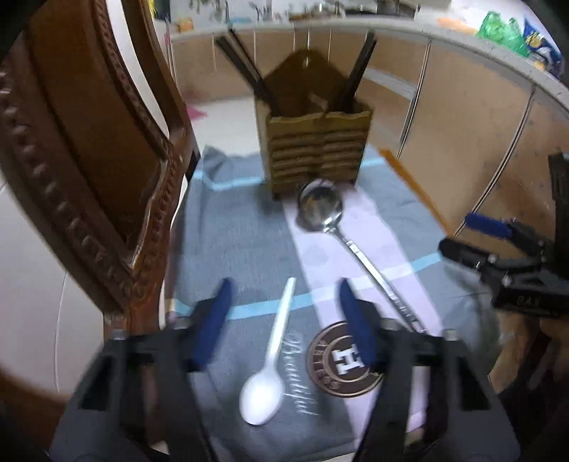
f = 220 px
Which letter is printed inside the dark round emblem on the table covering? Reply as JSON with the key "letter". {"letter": "H"}
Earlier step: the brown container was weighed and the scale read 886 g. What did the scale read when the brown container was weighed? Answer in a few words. 886 g
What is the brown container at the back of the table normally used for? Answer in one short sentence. It is normally used for holding or storing things.
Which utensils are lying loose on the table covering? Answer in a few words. A white spoon and a metal utensil
whether the striped cloth at pixel (235, 231) is farther from the viewer than the white plastic spoon at pixel (272, 359)
(Y/N) Y
